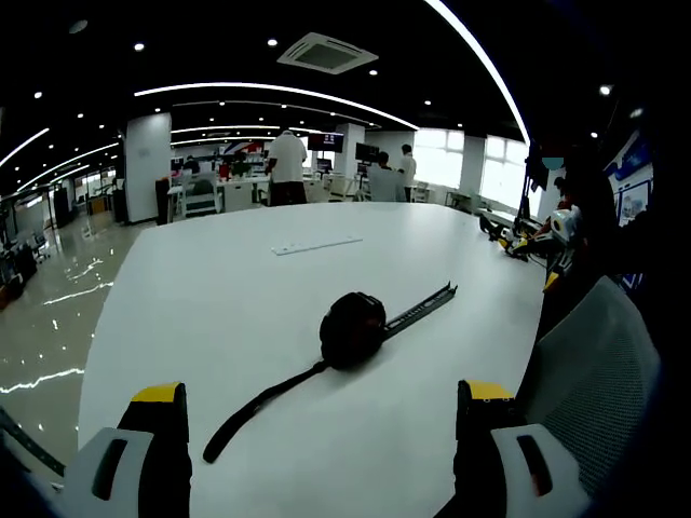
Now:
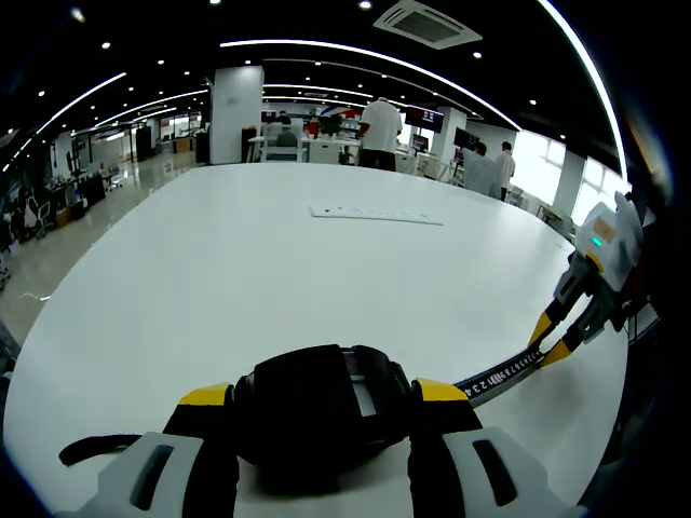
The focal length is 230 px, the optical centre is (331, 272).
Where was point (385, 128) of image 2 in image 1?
[292, 160]
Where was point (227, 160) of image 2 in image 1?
[146, 216]
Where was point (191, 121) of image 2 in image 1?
[103, 178]
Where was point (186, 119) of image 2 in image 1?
[97, 176]
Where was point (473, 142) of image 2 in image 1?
[374, 153]
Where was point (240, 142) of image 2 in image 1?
[155, 196]
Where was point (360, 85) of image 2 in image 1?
[260, 118]
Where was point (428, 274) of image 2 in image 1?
[367, 272]
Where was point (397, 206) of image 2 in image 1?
[329, 234]
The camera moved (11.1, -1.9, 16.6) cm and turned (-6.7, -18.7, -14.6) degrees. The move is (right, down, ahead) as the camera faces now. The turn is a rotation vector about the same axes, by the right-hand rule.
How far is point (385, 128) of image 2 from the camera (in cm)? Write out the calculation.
Same point in image 1: (292, 160)
Lens distortion: too large to triangulate
Estimated depth ≈ 224.2 cm
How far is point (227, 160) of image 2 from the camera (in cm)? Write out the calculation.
Same point in image 1: (146, 216)
Lens distortion: too large to triangulate
Estimated depth ≈ 437.3 cm
